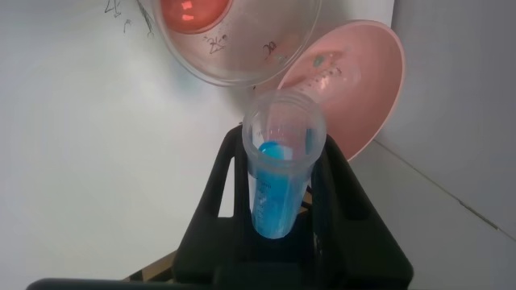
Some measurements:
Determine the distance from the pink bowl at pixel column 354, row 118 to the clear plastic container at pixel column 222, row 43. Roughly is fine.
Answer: 0.16m
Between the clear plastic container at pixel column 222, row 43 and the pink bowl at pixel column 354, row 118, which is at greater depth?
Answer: the pink bowl
